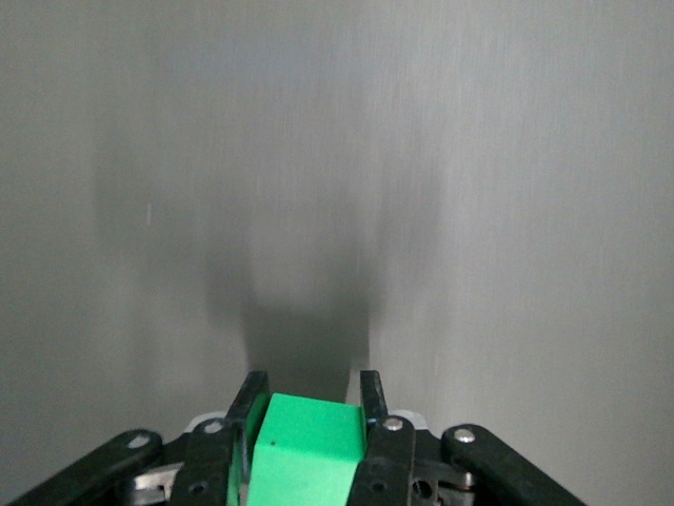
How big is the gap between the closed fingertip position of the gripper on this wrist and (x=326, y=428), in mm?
31

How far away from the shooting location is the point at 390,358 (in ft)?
0.560

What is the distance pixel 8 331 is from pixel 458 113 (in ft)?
0.678

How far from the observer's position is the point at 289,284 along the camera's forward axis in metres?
0.168

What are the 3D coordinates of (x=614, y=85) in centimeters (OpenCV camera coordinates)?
(10.5, -6.6, 15.5)

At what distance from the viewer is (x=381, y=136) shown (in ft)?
0.524

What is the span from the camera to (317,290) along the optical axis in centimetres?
16.8

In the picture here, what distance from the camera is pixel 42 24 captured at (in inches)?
6.16

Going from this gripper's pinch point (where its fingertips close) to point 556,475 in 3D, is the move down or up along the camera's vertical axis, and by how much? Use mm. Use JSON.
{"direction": "down", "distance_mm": 33}

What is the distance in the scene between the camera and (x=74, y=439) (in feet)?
0.582

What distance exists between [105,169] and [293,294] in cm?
9.1

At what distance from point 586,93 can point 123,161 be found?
18.3 cm

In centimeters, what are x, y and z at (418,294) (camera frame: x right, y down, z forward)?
(3.2, 1.5, 16.7)

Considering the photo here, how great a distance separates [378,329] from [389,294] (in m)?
0.015

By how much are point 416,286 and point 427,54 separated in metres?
0.090

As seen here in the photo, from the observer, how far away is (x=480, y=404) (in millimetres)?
172

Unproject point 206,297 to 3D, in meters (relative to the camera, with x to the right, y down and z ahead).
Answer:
(-0.055, 0.017, 0.169)

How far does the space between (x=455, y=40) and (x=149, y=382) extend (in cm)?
18.6

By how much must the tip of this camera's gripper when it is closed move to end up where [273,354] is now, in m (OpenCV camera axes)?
(-0.018, -0.021, 0.008)

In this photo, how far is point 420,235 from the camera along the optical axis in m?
0.164

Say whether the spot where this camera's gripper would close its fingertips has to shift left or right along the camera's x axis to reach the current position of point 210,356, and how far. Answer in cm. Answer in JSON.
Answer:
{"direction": "left", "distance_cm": 4.5}

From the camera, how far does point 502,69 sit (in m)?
0.155
